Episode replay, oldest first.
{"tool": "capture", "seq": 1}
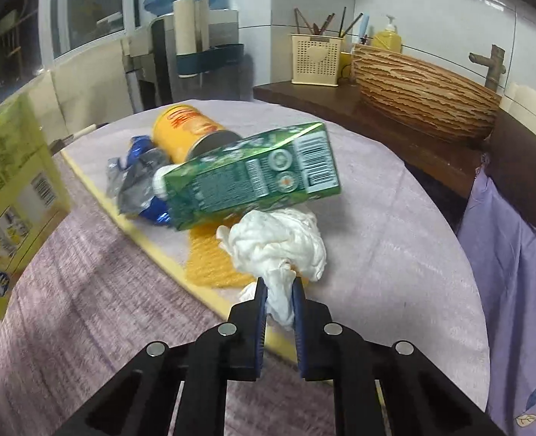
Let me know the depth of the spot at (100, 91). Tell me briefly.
Close to 627 mm.

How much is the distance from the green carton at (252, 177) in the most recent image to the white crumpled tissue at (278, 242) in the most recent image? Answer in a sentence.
They're about 38 mm apart.

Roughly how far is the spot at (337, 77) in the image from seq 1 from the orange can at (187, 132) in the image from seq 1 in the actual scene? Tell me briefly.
558 mm or so.

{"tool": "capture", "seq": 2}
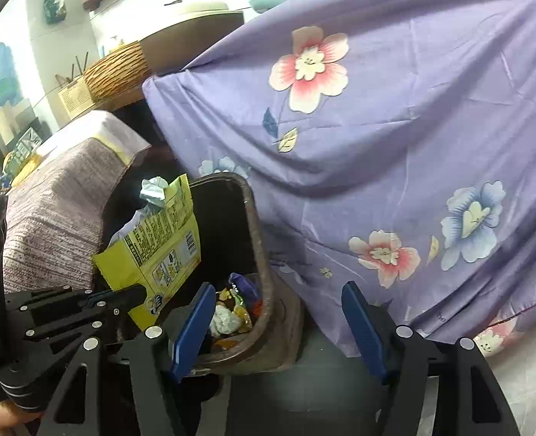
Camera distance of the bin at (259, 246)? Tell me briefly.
Estimated at 269 mm.

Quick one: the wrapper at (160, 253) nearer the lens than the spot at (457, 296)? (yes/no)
Yes

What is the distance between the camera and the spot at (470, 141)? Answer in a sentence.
It's 192 mm away.

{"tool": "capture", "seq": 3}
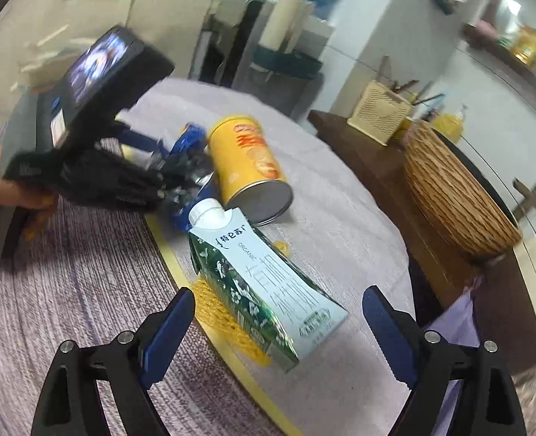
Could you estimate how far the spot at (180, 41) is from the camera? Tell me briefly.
654 mm, roughly.

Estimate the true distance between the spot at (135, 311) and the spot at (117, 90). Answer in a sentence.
I get 154 mm.

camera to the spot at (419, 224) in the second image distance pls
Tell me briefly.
313 mm from the camera.

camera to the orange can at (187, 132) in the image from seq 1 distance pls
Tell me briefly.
192 mm.

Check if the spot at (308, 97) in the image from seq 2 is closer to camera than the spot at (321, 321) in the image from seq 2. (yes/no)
Yes

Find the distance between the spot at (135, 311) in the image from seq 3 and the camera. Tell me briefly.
Roughly 151 mm.

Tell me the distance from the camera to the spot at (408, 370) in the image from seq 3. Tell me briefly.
Estimated at 57 mm.

